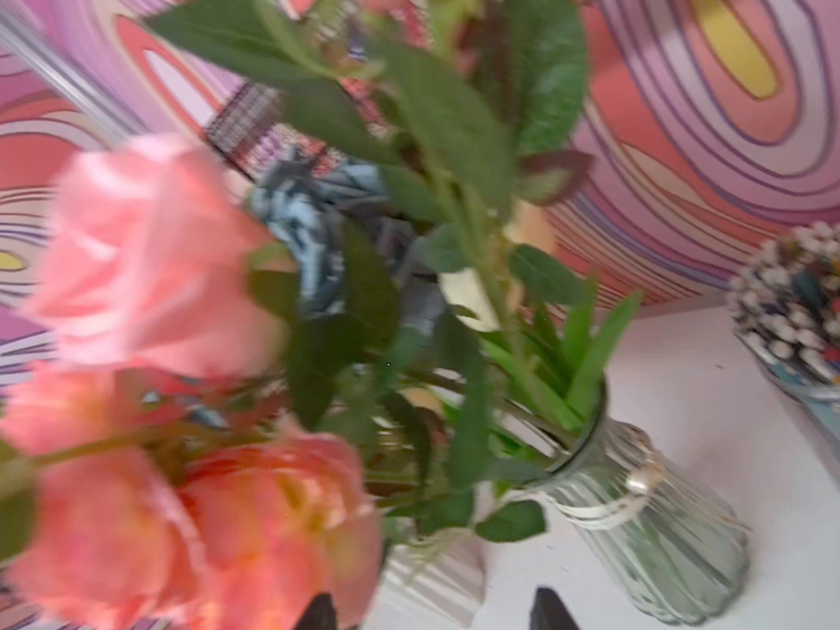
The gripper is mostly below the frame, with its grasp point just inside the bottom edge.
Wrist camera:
How far should you strafe to line up with the beaded vase near (664, 531)?
Right by 156 mm.
How far ahead of your fingertips is the beaded vase near (664, 531), counting only the way the gripper faces?
~205 mm.
